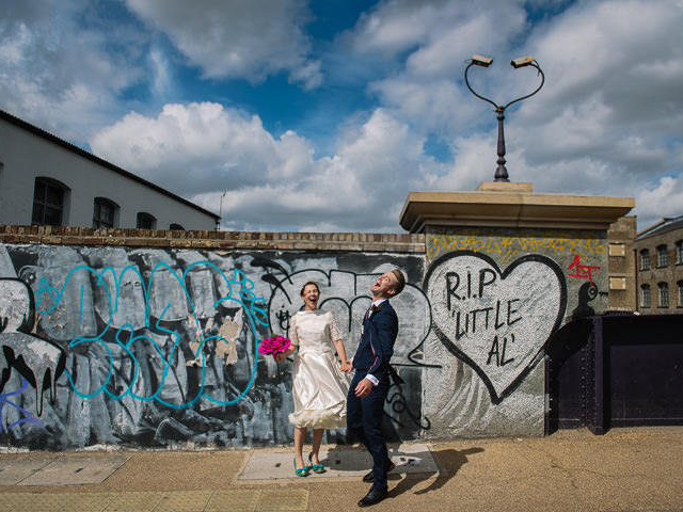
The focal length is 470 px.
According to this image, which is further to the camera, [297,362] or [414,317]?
[414,317]

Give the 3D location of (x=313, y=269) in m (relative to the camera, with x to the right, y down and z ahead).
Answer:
(-0.30, 0.14, 4.96)

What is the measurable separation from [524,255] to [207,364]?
141 inches

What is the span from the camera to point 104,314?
15.6 ft

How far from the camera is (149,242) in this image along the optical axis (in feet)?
15.9

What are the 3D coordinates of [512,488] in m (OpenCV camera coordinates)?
(1.38, 1.88, 3.83)

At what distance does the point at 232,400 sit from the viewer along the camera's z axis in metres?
4.82

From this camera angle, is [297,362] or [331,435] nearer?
[297,362]

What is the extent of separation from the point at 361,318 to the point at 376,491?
1.80m

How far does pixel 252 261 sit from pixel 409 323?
1.79 meters

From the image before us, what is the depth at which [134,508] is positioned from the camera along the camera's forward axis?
3475 mm

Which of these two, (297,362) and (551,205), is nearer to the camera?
(297,362)

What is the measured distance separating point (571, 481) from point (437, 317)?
1.87 metres

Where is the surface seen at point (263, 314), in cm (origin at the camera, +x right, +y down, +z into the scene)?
(-82, 61, 487)

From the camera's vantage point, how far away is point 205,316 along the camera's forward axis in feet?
15.8

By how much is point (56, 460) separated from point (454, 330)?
13.8ft

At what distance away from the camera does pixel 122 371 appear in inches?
187

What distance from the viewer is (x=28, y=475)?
414 cm

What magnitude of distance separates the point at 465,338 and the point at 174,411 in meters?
3.14

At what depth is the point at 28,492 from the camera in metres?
3.78

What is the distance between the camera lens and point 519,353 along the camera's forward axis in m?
5.13
